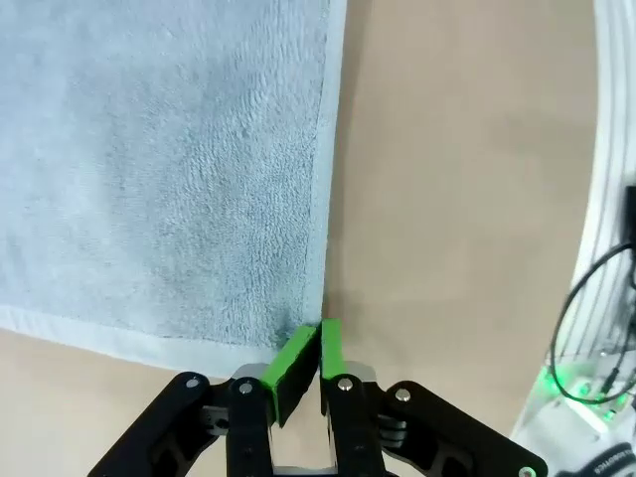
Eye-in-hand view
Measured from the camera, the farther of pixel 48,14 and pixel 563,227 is pixel 563,227.
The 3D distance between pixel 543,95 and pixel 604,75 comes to 10 in.
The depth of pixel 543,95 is 5 in.
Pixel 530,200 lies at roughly 6 in from the camera.
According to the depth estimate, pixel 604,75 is 10 in from the camera.
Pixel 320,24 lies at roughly 5 in from the camera.
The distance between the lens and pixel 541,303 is 7 in.
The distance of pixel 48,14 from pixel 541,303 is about 12 in.
